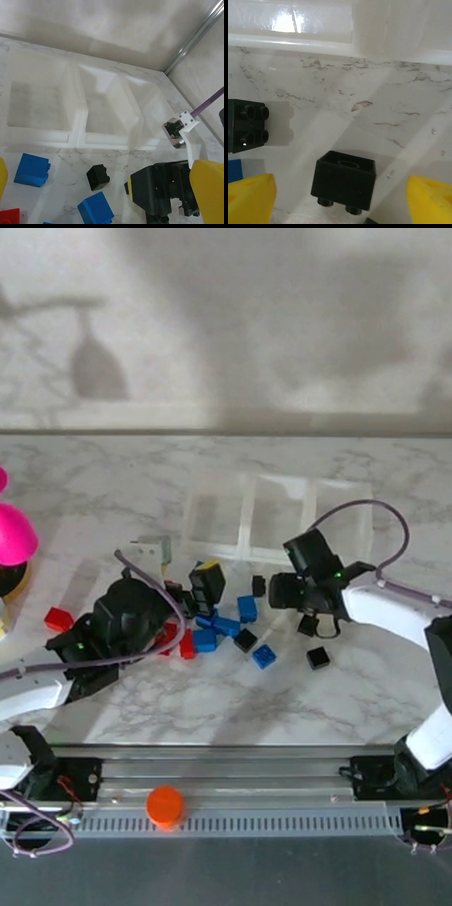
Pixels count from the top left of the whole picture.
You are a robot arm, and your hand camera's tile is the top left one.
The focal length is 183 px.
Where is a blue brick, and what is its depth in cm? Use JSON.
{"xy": [32, 170], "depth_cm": 25.1}
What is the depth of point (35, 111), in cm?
35.6
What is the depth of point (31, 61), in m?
0.357
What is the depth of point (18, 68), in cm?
35.9
